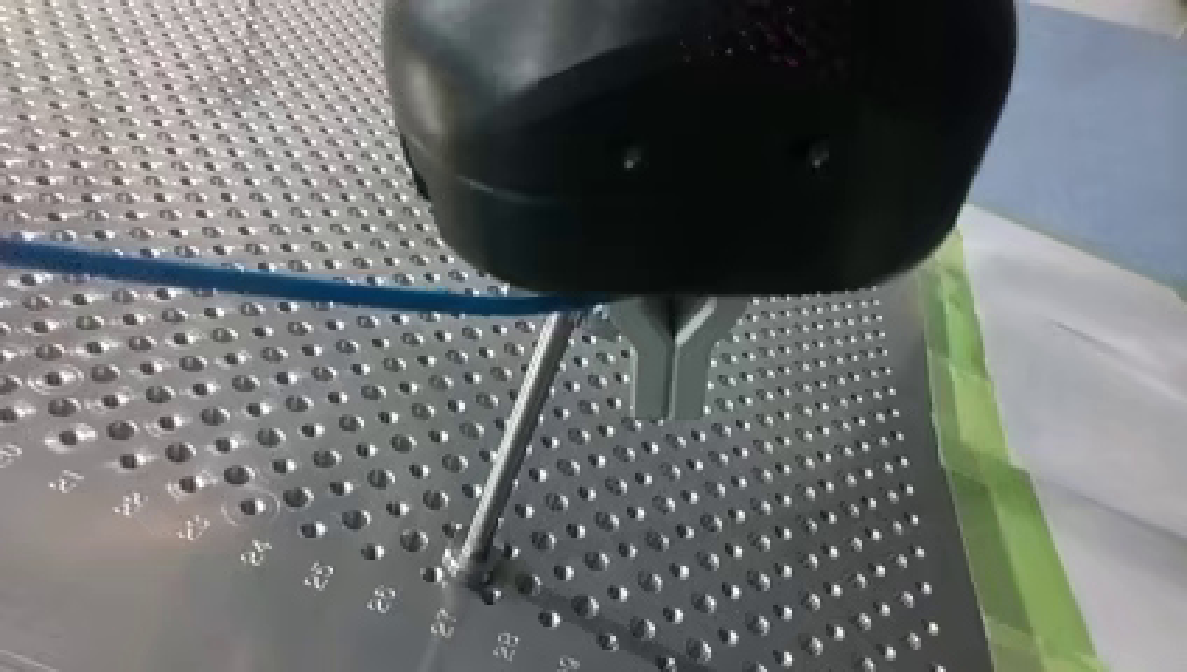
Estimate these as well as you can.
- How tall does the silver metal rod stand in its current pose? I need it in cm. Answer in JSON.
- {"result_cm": 10}
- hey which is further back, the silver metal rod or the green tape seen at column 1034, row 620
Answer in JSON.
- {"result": "green tape"}
